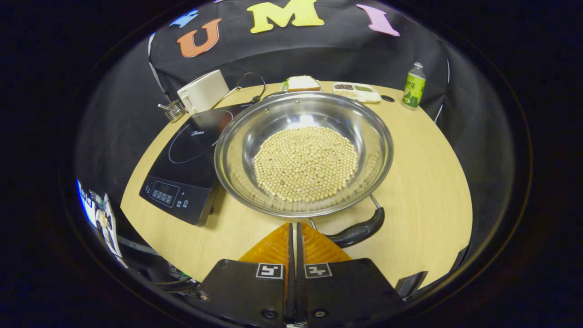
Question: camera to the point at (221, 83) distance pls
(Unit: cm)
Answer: ~51.5 cm

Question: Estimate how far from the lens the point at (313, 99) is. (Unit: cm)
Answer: ~28.0 cm

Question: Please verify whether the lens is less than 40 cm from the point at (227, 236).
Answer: yes

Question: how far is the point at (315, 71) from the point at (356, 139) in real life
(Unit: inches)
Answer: ~23.4 in

